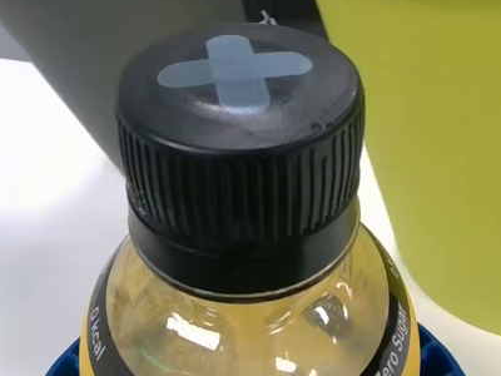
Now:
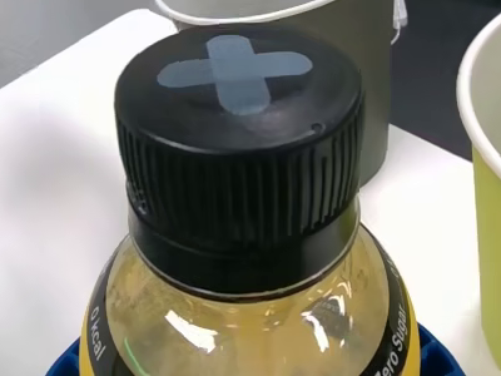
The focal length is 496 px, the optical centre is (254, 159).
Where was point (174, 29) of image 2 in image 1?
[32, 70]
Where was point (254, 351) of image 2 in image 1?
moved
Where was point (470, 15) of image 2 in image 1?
hidden
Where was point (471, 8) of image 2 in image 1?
hidden
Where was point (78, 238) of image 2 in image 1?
out of view
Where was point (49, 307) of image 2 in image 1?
out of view
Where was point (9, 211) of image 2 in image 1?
out of view
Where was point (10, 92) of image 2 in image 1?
out of view
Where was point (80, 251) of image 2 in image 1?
out of view
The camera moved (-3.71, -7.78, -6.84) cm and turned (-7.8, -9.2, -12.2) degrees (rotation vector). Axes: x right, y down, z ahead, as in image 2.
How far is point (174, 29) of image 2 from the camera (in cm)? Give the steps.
Same point in image 1: (32, 70)
Lens distortion: small
With the camera's turn undone = (32, 70) rotated by (7.8, 9.2, 12.2) degrees = (145, -31)
Parallax in y = -31 - 29 = -60 px
Pixels from centre = -31 - 159 = -190 px
Depth = (focal length * move down - pixels from centre * move ahead) / parallax = (496 * (-7.78) - (-190) * (-6.84)) / (-60) = (-3858.88 - 1299.6) / (-60) = -5158.48 / (-60) = 86.0 cm
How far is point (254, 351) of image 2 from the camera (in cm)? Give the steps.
Same point in image 1: it moved, so can't triangulate
Depth ~ 8.3 cm
